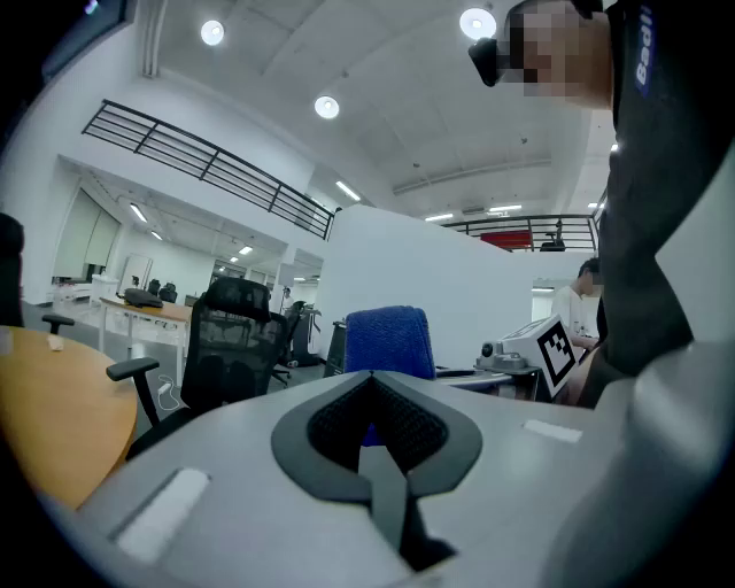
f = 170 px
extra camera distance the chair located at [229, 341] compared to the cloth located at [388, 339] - 0.52 m
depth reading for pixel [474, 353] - 1.83 m
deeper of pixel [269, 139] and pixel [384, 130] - Pixel [384, 130]
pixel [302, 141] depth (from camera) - 3.45 m
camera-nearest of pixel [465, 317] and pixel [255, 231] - Pixel [465, 317]
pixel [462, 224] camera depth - 3.71 m
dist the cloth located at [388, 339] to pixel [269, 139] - 5.23 m
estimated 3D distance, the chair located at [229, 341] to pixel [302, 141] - 4.96 m
